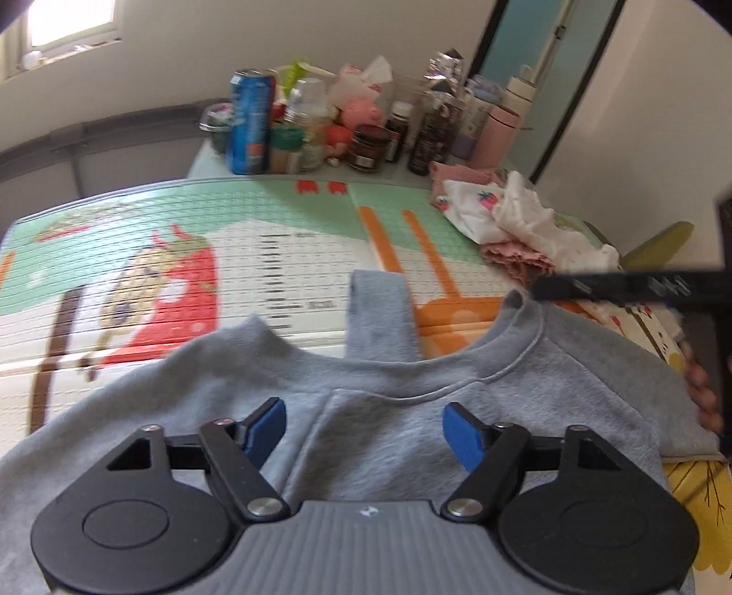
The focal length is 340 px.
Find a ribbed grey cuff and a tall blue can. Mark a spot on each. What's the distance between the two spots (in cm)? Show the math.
Ribbed grey cuff: pixel (379, 311), depth ≈ 32.5 cm
Tall blue can: pixel (249, 123), depth ≈ 40.8 cm
Offset across the image ≈ 32.8 cm
Depth offset = 40.8 − 32.5 = 8.3 cm
Distance = √(offset across the image² + depth offset²) = √(32.8² + 8.3²) = 33.8 cm
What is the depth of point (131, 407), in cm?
21.3
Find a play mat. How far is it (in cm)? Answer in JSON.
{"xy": [284, 256], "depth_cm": 37.8}
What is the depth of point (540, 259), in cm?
42.3
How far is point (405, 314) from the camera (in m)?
0.325
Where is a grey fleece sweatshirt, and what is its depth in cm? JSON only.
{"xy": [389, 430], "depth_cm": 24.7}
